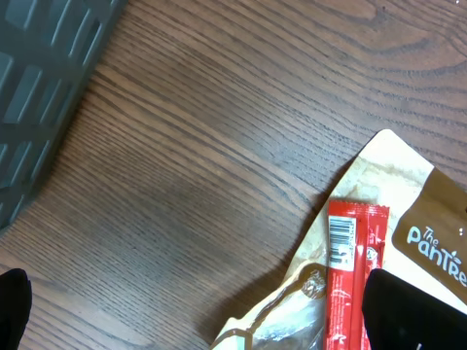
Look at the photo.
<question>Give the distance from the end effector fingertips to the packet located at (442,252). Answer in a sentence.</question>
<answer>It's 18.8 cm.</answer>
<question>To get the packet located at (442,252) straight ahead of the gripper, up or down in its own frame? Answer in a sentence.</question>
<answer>Shift down.</answer>
